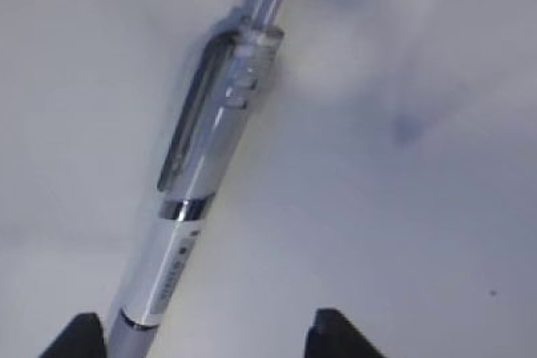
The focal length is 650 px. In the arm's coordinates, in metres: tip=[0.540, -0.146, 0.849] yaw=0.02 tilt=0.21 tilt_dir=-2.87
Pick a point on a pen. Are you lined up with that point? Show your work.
Pen: at (198, 179)
Where the gripper would land: (239, 198)
Offset right in the picture ≈ -0.009 m
Offset up in the picture ≈ 0.008 m
Picture right, in the arm's axes = (cos(yaw), sin(yaw)) = (cos(0.02), sin(0.02)) = (1.000, 0.020)
Picture up, in the arm's axes = (-sin(yaw), cos(yaw)) = (-0.020, 1.000)
Move = offset right × picture right + offset up × picture up = -0.009 × (1.000, 0.020) + 0.008 × (-0.020, 1.000) = (-0.009, 0.008) m
Target = tip + move = (0.540, -0.146) + (-0.009, 0.008) = (0.531, -0.138) m
Distance to move = √((-0.009)² + 0.008²) = 0.012 m
Lined up (within 0.02 m)? 0.012 < 0.02, so yes
